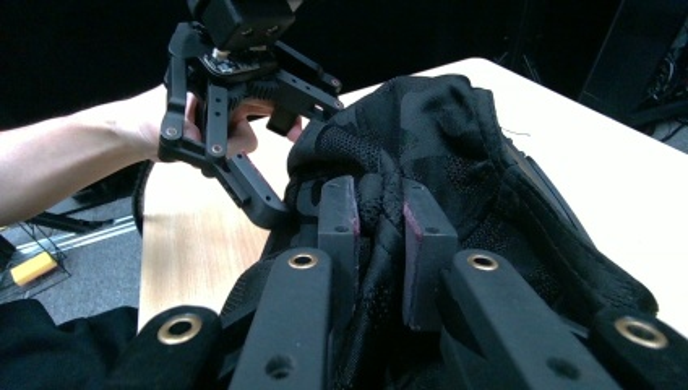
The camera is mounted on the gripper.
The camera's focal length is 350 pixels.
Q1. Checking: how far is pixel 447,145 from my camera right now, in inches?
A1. ~4.3in

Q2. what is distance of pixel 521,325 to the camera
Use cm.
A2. ~5.5cm

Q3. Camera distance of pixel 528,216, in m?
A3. ~0.095m

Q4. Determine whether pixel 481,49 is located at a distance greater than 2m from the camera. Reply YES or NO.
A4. NO

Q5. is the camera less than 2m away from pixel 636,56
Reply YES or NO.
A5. YES

